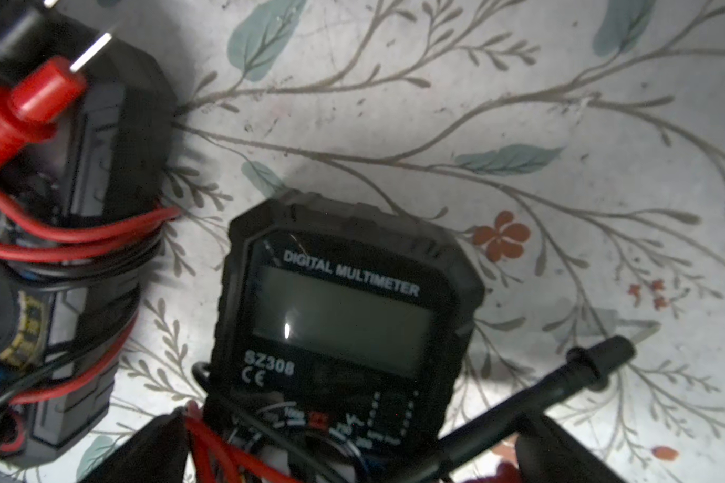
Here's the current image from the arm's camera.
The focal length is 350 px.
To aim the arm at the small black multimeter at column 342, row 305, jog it 0.2 in left and 1.3 in up.
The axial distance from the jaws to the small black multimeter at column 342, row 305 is 0.4 in.
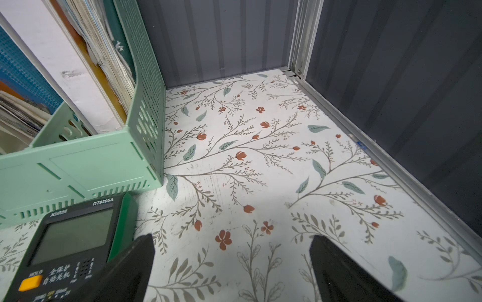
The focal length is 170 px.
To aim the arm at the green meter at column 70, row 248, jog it 6.1 in left and 2.5 in down.
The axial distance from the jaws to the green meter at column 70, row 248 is 1.6 in.
